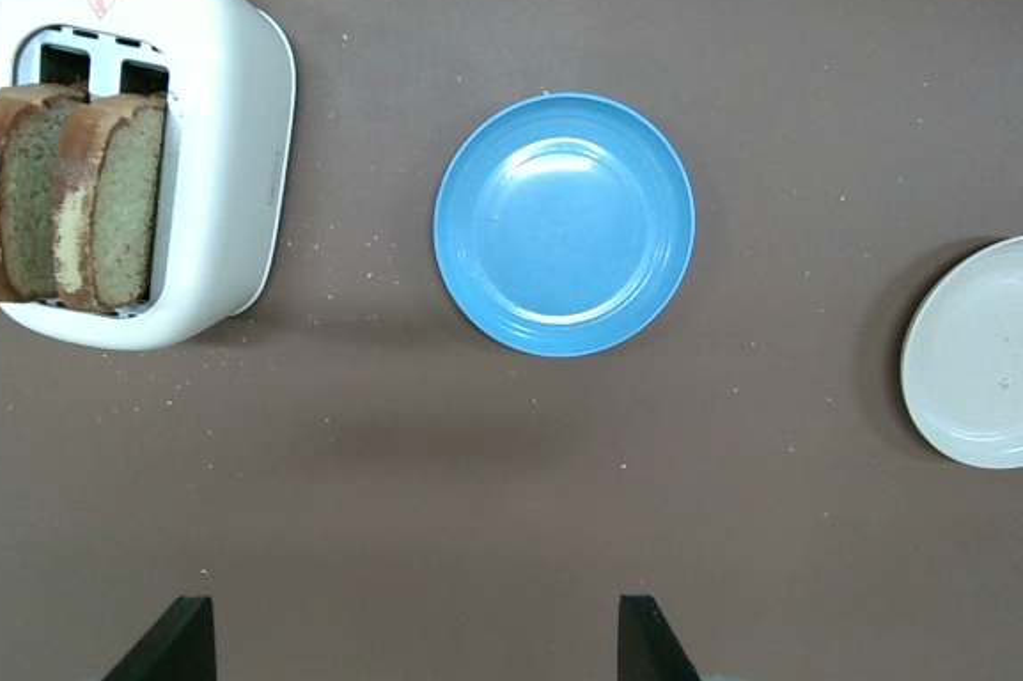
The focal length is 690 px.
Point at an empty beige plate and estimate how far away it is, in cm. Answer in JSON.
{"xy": [972, 352], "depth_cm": 57.3}
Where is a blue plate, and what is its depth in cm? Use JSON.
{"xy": [566, 224], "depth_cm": 53.7}
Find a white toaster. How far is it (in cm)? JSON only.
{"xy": [224, 94], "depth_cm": 37.4}
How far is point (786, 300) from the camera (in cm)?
56.4
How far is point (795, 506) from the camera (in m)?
0.609
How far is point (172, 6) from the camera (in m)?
0.353
